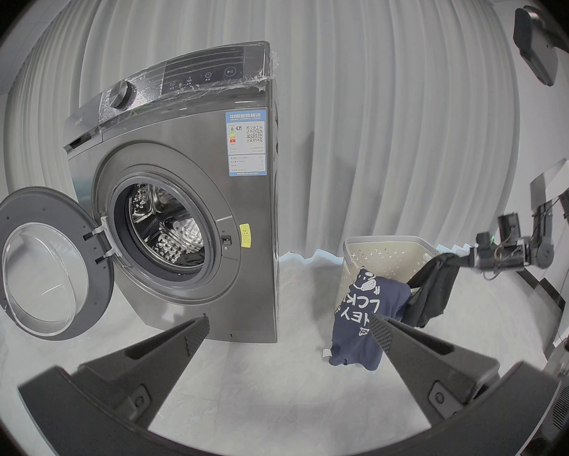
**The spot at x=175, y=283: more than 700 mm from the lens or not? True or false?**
False

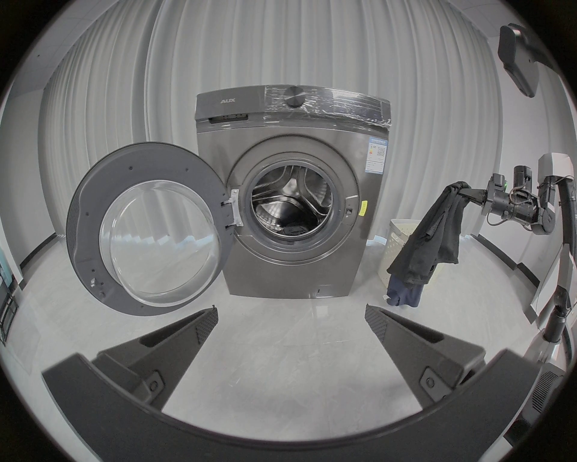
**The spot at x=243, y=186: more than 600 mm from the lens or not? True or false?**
False

